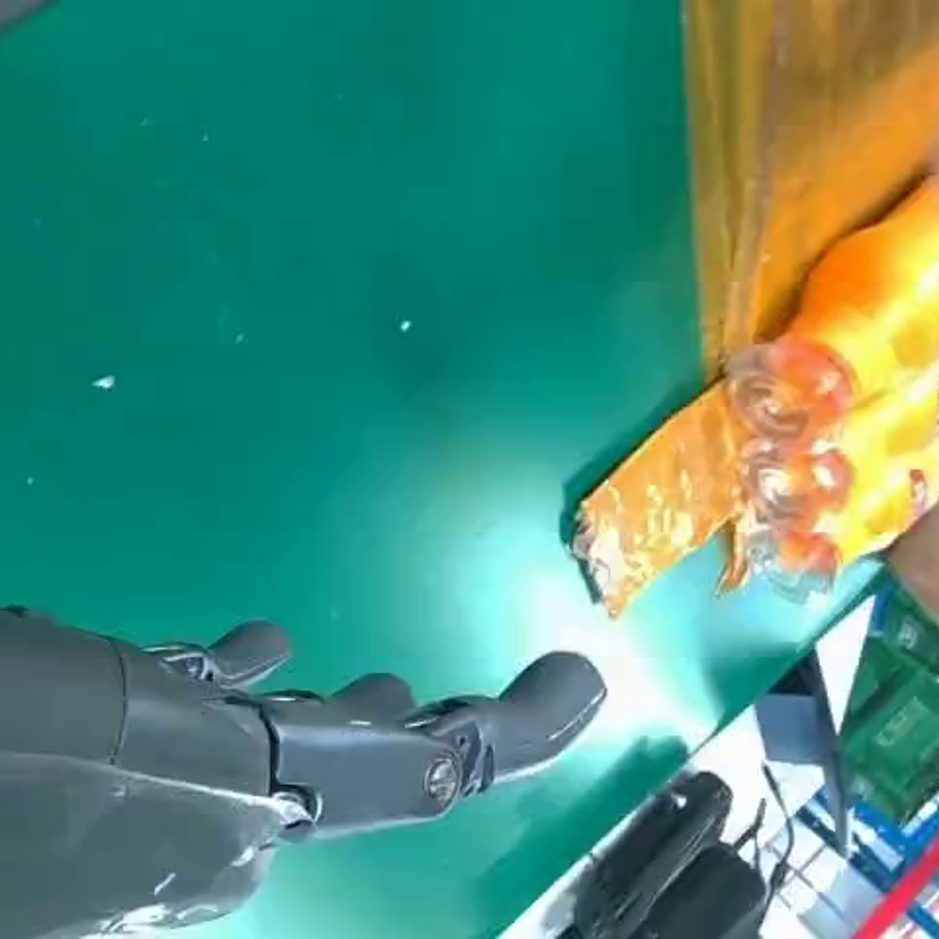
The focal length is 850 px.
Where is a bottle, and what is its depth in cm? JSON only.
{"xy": [887, 304], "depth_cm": 40.3}
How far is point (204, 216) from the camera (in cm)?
24.5
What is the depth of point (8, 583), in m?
0.273
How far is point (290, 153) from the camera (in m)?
0.250
